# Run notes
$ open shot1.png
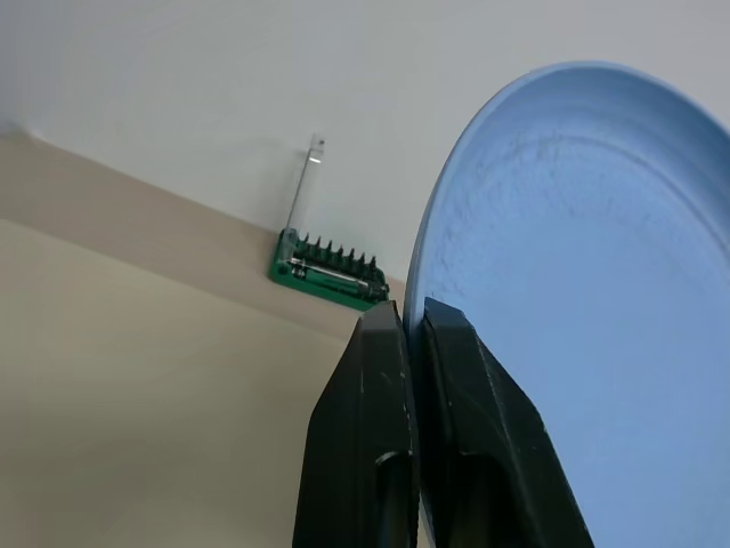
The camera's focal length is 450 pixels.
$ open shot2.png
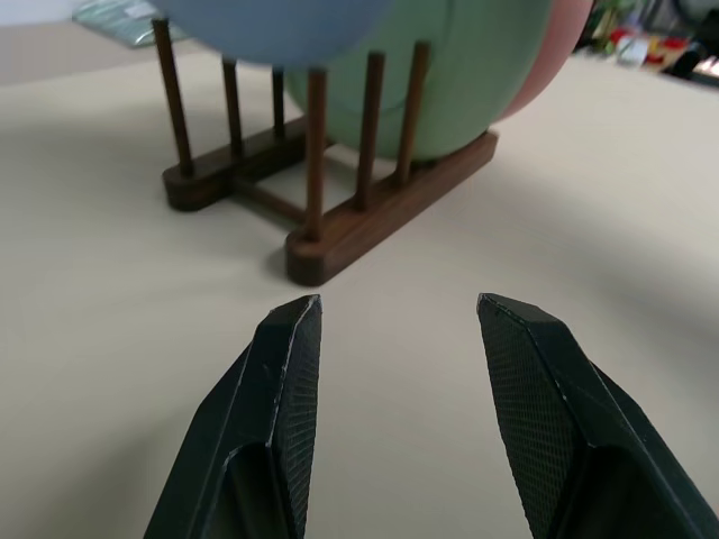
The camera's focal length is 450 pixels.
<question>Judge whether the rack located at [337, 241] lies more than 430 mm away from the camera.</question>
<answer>nope</answer>
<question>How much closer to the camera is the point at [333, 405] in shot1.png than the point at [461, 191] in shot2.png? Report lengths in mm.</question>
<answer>234</answer>
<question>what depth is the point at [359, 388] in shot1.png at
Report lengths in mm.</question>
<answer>67</answer>
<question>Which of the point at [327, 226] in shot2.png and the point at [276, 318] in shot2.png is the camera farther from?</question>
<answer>point at [327, 226] in shot2.png</answer>
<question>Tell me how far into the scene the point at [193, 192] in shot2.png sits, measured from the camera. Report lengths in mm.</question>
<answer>248</answer>
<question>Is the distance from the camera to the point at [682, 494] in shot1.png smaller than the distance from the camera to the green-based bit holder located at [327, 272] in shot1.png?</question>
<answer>yep</answer>
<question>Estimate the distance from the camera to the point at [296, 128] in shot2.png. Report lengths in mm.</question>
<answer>314</answer>
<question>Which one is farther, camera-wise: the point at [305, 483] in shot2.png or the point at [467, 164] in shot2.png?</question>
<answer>point at [467, 164] in shot2.png</answer>
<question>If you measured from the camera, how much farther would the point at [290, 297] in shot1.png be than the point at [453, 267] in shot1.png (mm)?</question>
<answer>401</answer>
